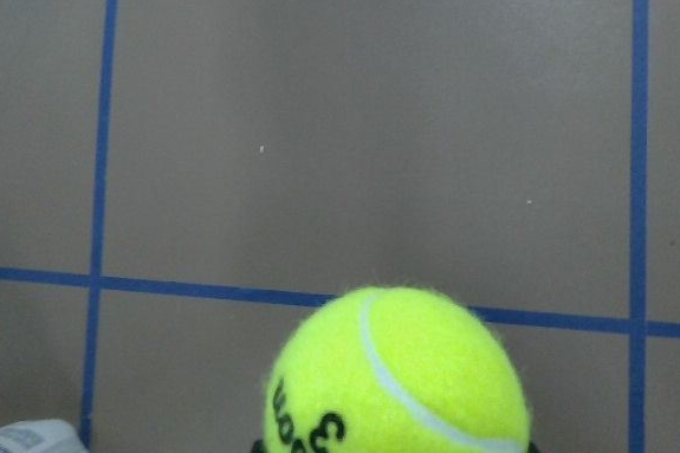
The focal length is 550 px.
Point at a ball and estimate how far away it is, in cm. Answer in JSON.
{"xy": [392, 369], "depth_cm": 11.1}
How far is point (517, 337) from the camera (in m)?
0.370
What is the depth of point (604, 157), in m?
0.369
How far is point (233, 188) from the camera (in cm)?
41.5
